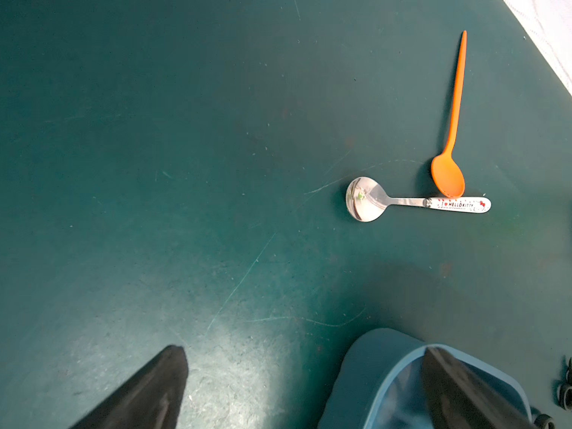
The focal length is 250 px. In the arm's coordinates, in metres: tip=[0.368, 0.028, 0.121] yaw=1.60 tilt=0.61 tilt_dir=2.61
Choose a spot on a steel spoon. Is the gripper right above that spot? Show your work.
Steel spoon: at (367, 198)
Going straight down, the gripper lands at: (257, 294)
Gap right in the picture: about 0.087 m
Gap up in the picture: about 0.070 m
Picture right, in the arm's axes = (cos(yaw), sin(yaw)) = (cos(1.60), sin(1.60)) = (-0.029, 1.000)
Picture up, in the arm's axes = (-sin(yaw), cos(yaw)) = (-1.000, -0.029)
Move = gap right * picture right + gap up * picture up = 0.087 * (-0.029, 1.000) + 0.070 * (-1.000, -0.029) = (-0.073, 0.085) m
Goal = tip + move = (0.368, 0.028) + (-0.073, 0.085) = (0.295, 0.113) m
Distance to move = sqrt((-0.073)^2 + 0.085^2) = 0.112 m
Lined up (within 0.02 m)? 0.112 >= 0.02, so no
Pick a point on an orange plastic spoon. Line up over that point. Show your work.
Orange plastic spoon: at (448, 176)
Going straight down, the gripper lands at: (257, 294)
Gap right in the picture: about 0.185 m
Gap up in the picture: about 0.096 m
Picture right, in the arm's axes = (cos(yaw), sin(yaw)) = (cos(1.60), sin(1.60)) = (-0.029, 1.000)
Picture up, in the arm's axes = (-sin(yaw), cos(yaw)) = (-1.000, -0.029)
Move = gap right * picture right + gap up * picture up = 0.185 * (-0.029, 1.000) + 0.096 * (-1.000, -0.029) = (-0.101, 0.182) m
Goal = tip + move = (0.368, 0.028) + (-0.101, 0.182) = (0.267, 0.210) m
Distance to move = sqrt((-0.101)^2 + 0.182^2) = 0.208 m
Lined up to begin with (within 0.02 m)? 0.208 >= 0.02, so no
